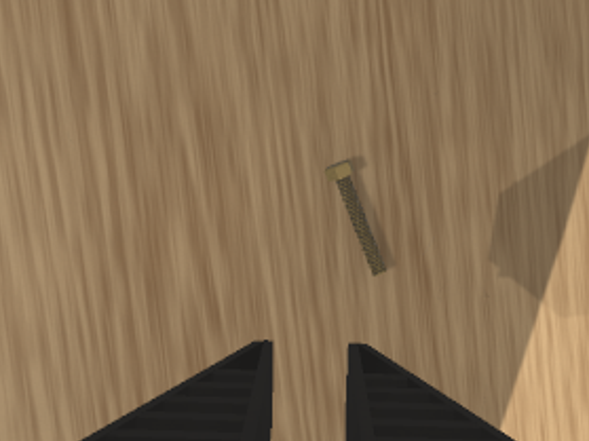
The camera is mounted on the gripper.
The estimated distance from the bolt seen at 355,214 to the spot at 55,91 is 9cm.
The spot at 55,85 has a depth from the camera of 23cm.
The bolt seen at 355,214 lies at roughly 25cm from the camera.
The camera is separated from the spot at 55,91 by 23cm.
